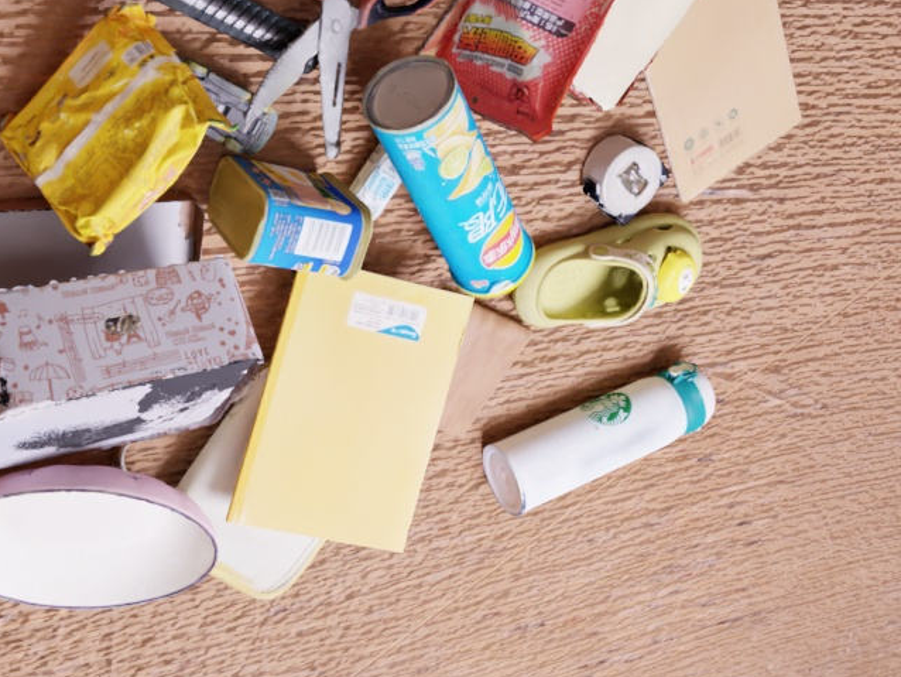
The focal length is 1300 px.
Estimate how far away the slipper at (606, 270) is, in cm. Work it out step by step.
Opposite edges: (514, 306), (701, 249)
Physical size across the view ≈ 16.8 cm
Apparent size = √((701 − 514)² + (306 − 249)²) = 195 px
Depth = focal length × physical size ÷ apparent size = 1300 × 16.8 ÷ 195 = 112.0 cm
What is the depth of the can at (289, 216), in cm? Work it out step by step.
Opposite edges: (208, 201), (370, 237)
Physical size across the view ≈ 11.7 cm
Apparent size = √((370 − 208)² + (237 − 201)²) = 166 px
Depth = focal length × physical size ÷ apparent size = 1300 × 11.7 ÷ 166 = 91.6 cm
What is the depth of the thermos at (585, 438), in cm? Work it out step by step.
Opposite edges: (490, 487), (714, 389)
Physical size across the view ≈ 22.3 cm
Apparent size = √((714 − 490)² + (487 − 389)²) = 244 px
Depth = focal length × physical size ÷ apparent size = 1300 × 22.3 ÷ 244 = 118.8 cm
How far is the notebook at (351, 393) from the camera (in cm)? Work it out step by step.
Opposite edges: (388, 277), (315, 538)
Physical size across the view ≈ 20.5 cm
Apparent size = √((388 − 315)² + (538 − 277)²) = 271 px
Depth = focal length × physical size ÷ apparent size = 1300 × 20.5 ÷ 271 = 98.3 cm
